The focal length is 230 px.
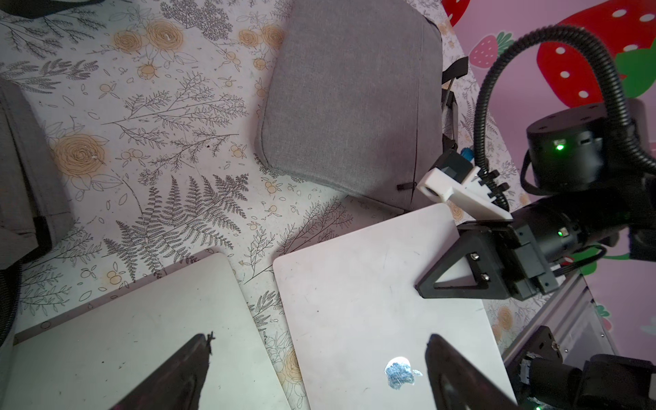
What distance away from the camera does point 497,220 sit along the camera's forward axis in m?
0.228

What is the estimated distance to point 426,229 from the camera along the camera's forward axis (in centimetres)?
25.1

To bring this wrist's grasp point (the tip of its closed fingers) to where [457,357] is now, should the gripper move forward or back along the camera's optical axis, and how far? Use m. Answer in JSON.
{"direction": "back", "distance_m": 0.019}

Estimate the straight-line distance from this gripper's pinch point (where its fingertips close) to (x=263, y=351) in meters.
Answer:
0.185

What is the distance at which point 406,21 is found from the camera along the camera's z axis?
1.378 feet

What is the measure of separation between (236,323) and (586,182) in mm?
332

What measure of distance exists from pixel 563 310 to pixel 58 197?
80.9 centimetres

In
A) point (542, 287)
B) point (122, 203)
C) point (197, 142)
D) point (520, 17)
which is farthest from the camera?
point (520, 17)

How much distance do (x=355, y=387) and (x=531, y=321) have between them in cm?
40.9

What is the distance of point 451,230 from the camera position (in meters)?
0.248

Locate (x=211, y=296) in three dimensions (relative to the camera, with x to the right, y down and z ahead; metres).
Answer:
(-0.115, 0.085, 0.238)

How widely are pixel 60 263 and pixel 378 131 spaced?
14.97 inches

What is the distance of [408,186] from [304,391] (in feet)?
0.916

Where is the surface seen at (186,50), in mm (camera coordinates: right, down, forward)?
(-174, -189, 292)

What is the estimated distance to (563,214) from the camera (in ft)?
0.697

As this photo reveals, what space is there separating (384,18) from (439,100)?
164 mm

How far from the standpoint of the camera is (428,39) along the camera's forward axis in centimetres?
43.9

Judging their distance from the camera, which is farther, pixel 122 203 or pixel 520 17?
pixel 520 17

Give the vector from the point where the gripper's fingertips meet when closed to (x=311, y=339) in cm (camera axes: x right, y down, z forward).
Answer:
(-1.3, 8.5, 15.9)

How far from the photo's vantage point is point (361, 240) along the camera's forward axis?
26.0 centimetres

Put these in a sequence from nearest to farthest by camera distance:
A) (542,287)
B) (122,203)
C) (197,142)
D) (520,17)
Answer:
1. (542,287)
2. (122,203)
3. (197,142)
4. (520,17)

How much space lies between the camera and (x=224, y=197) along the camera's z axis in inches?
10.75

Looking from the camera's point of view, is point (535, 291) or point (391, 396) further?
point (391, 396)

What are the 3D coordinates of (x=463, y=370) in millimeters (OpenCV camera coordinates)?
(44, 47, 72)

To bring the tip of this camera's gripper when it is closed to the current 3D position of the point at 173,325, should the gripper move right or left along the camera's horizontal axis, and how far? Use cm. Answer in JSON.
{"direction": "left", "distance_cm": 14.4}

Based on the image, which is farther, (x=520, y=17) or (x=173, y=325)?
(x=520, y=17)

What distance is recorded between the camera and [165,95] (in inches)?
10.70
